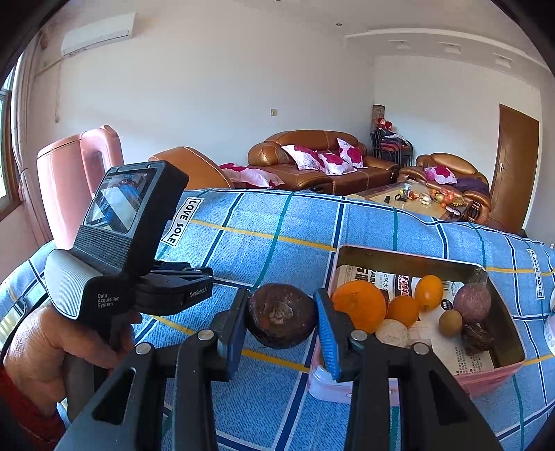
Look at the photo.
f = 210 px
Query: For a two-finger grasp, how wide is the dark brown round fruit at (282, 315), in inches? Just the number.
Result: 1.4
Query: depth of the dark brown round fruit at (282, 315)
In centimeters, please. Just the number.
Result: 10.0
